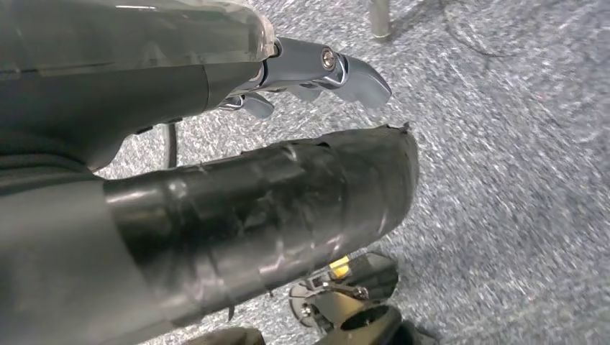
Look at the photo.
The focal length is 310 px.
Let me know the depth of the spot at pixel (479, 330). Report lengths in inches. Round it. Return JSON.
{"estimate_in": 23}
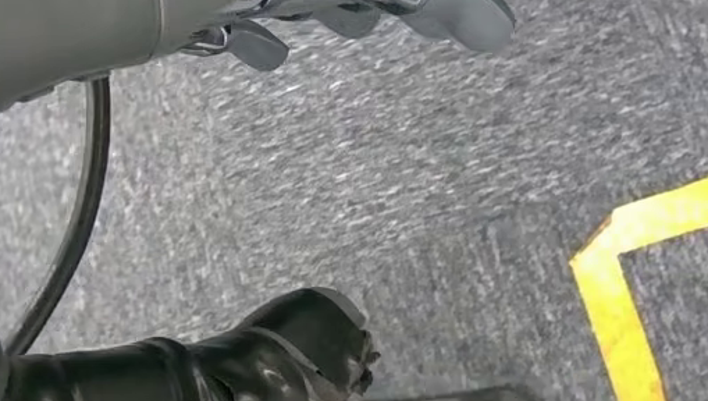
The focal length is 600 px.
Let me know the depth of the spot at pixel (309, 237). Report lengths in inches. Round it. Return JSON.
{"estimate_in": 28}
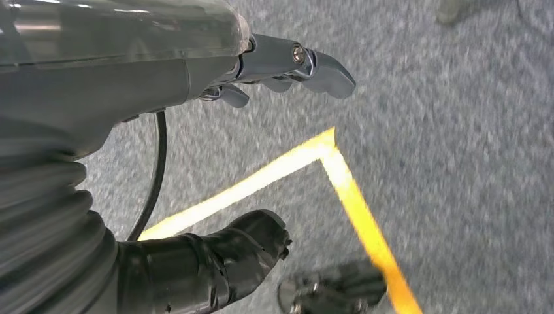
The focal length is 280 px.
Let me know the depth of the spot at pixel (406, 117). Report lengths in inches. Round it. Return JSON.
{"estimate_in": 25}
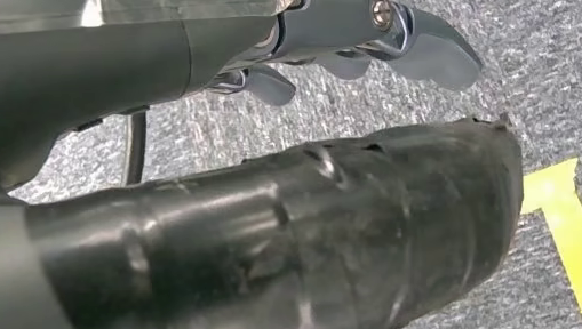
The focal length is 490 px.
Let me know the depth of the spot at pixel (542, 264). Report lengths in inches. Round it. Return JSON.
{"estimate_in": 23}
